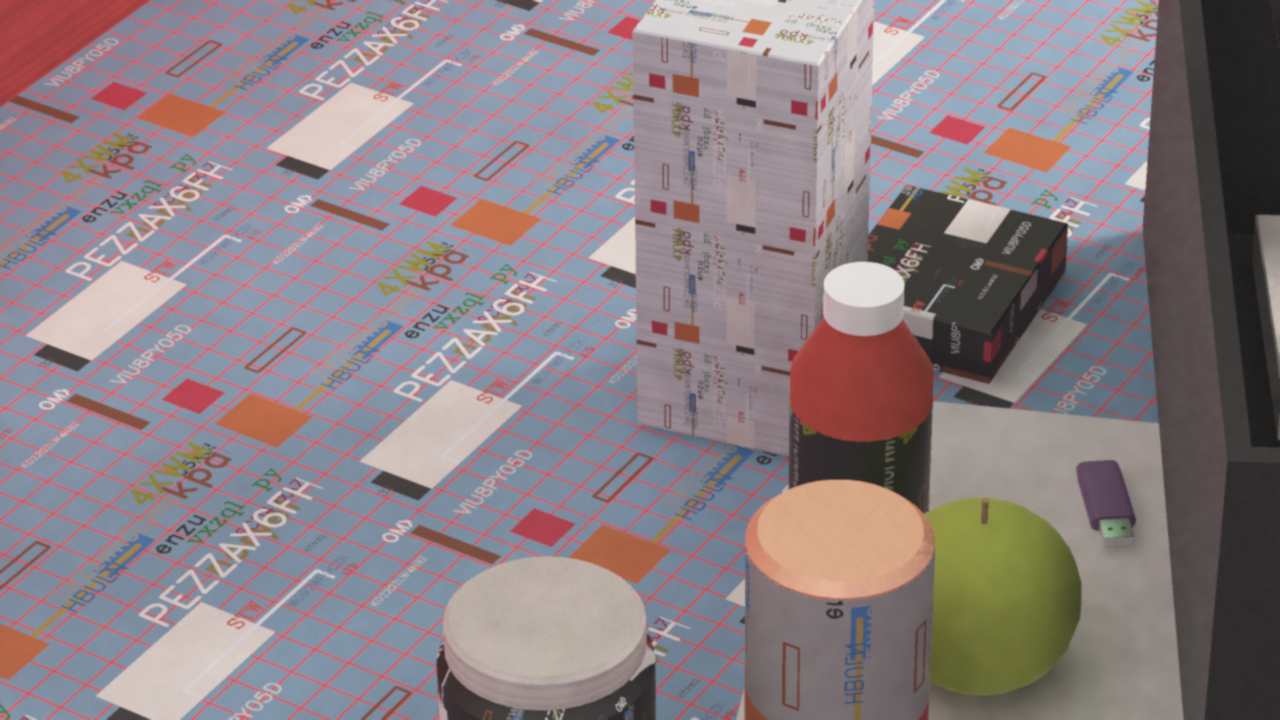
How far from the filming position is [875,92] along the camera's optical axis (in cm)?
190.9

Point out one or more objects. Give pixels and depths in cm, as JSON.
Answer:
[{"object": "box", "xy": [743, 201], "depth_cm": 161.4}]

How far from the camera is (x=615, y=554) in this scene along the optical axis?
5.344 ft

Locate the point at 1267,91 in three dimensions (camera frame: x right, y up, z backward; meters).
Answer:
(0.267, 0.114, -1.759)

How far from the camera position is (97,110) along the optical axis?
74.95 inches

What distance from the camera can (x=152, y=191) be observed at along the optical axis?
72.72 inches

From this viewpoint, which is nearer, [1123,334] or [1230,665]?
[1230,665]

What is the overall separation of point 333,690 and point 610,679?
0.608 feet

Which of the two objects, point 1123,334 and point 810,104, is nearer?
point 810,104

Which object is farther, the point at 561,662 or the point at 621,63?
the point at 621,63

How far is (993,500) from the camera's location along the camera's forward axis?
5.068 ft

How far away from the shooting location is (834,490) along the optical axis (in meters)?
1.46

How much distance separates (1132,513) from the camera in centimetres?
163.3

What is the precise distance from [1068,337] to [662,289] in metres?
0.20

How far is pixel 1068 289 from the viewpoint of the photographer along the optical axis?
177.6 centimetres

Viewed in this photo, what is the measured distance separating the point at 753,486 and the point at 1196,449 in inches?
8.69

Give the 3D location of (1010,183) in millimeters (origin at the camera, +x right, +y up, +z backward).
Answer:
(165, 79, -1845)

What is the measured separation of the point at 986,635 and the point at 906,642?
8.3cm
